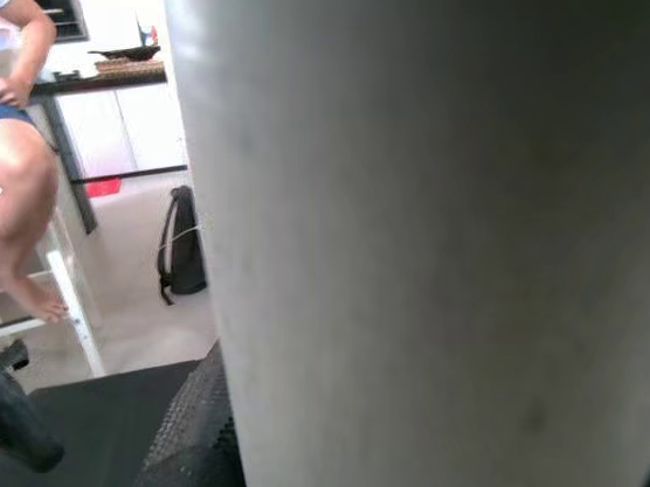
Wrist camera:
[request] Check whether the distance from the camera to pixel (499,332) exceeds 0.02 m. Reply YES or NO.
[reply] YES
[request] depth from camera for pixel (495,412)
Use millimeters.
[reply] about 51 mm
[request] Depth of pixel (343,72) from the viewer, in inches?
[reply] about 1.6 in
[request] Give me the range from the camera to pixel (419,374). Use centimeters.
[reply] about 5.0 cm
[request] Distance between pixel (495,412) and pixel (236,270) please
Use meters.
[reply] about 0.033 m
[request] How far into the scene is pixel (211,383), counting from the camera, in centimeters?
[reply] about 7.0 cm
